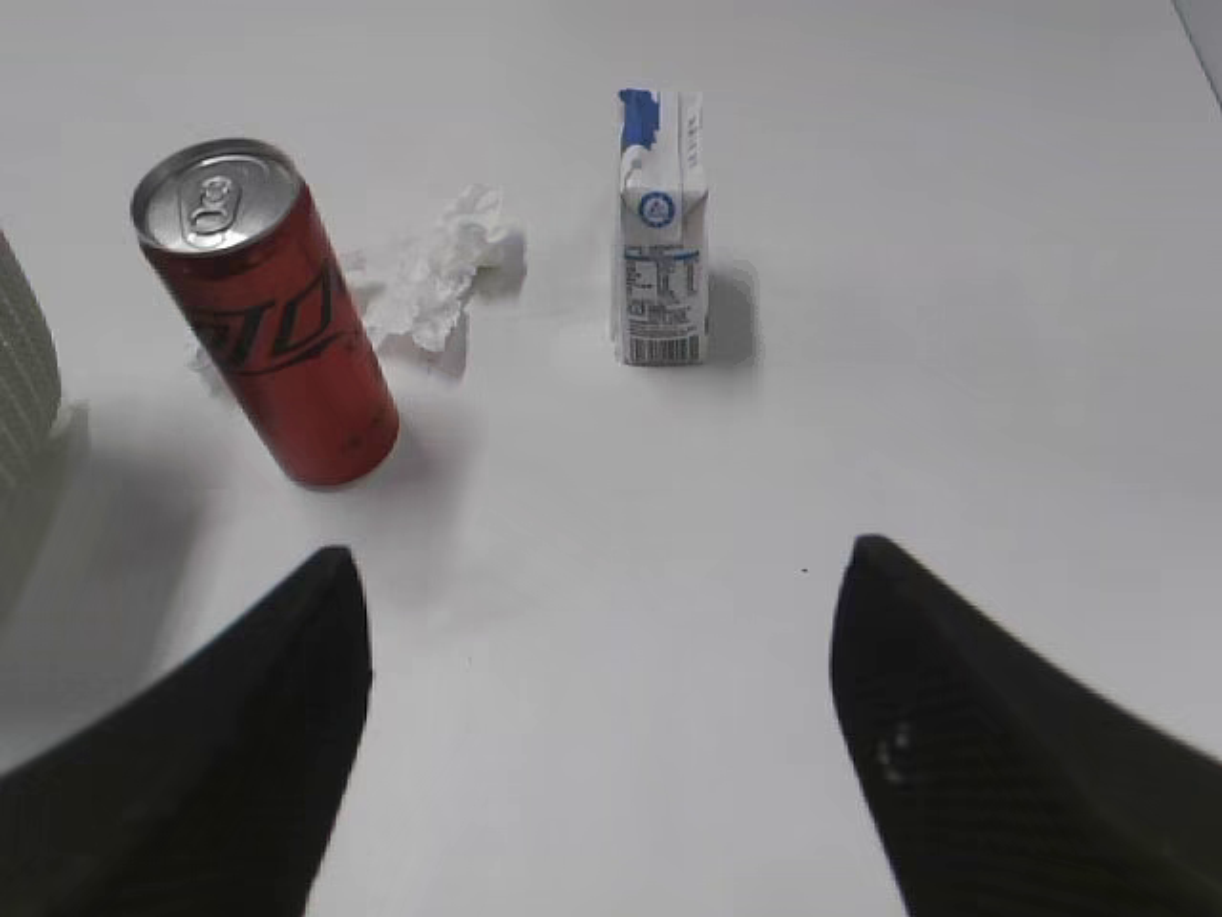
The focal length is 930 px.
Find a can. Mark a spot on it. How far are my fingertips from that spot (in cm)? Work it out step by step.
Where the fingertips would meet: at (606, 620), depth ≈ 12.1 cm
Can: at (231, 234), depth ≈ 29.4 cm
Ahead = object depth - fingertip depth = 29.4 - 12.1 = 17.3 cm
Right of the fingertips ≈ -11.8 cm
Down from the fingertips ≈ -8.5 cm
Straight-line distance = sqrt(ahead^2 + right^2 + down^2) = sqrt(17.3^2 + (-11.8)^2 + (-8.5)^2) = 22.6 cm
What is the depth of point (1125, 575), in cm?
36.3
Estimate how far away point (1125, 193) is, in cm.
48.3
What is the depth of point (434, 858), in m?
0.31
